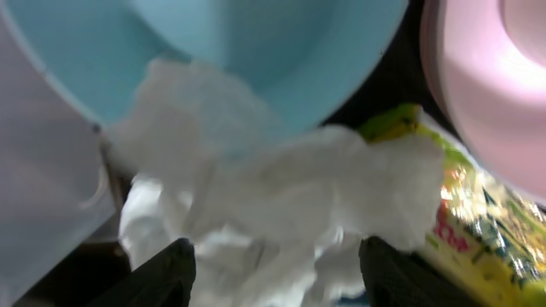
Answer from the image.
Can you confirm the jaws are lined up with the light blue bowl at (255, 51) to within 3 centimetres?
Nope
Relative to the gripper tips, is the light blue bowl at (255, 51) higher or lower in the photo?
Higher
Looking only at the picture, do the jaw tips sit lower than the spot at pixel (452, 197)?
Yep
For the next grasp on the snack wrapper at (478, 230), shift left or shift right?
right
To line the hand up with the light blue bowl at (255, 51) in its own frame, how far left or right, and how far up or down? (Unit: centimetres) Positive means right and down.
-1, -6
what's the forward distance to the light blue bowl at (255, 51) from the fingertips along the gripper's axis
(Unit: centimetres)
6
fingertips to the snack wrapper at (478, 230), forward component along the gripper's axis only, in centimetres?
3
